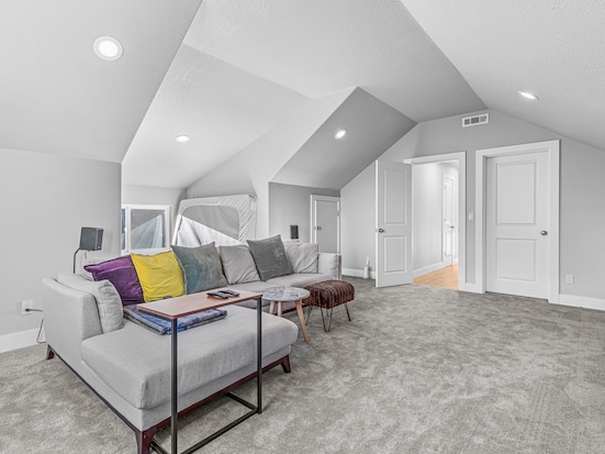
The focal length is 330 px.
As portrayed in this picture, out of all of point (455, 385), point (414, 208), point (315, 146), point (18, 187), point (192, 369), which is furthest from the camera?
point (414, 208)

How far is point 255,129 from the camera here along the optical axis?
4.69m

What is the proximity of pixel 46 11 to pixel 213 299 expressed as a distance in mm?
2045

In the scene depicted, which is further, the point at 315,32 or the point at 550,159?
the point at 550,159

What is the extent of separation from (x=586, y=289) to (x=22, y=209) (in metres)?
5.99

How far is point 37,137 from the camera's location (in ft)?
8.87

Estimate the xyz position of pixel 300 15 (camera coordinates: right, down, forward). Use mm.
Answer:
(-20, -1648, 2603)

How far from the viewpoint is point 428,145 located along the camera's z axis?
536 cm

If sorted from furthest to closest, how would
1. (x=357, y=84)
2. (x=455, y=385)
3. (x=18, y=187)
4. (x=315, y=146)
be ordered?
1. (x=315, y=146)
2. (x=357, y=84)
3. (x=18, y=187)
4. (x=455, y=385)

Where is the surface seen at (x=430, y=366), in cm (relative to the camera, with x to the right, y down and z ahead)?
(93, 101, 245)

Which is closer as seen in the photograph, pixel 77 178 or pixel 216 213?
pixel 77 178

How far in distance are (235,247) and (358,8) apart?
243 centimetres

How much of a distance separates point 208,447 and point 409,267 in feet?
14.9

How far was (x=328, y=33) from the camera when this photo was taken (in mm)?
2828

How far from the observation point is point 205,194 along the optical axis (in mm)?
5901

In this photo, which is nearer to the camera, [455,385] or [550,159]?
[455,385]

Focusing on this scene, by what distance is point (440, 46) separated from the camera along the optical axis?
2.78m

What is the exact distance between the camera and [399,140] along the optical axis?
565cm

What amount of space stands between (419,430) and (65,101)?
10.7ft

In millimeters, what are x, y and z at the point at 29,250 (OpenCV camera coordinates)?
(-2341, 197, 2772)

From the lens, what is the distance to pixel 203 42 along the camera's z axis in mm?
2879

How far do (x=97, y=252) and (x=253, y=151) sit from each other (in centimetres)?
262

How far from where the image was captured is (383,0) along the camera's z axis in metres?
2.43
